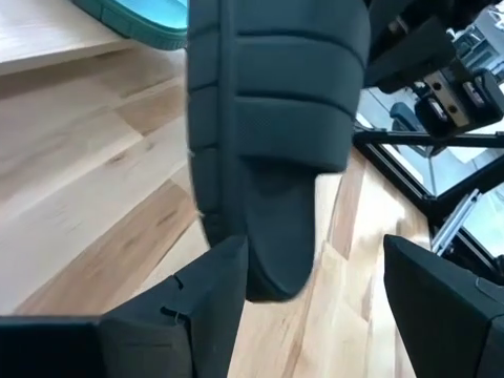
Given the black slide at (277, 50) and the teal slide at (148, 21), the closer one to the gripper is the black slide.
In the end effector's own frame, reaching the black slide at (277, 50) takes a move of 1.5 cm to the left, 6.1 cm up and 3.2 cm forward.
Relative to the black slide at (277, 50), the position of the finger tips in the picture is lower.
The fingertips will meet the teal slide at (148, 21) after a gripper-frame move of 13.9 cm to the left, 9.6 cm up and 24.2 cm forward.
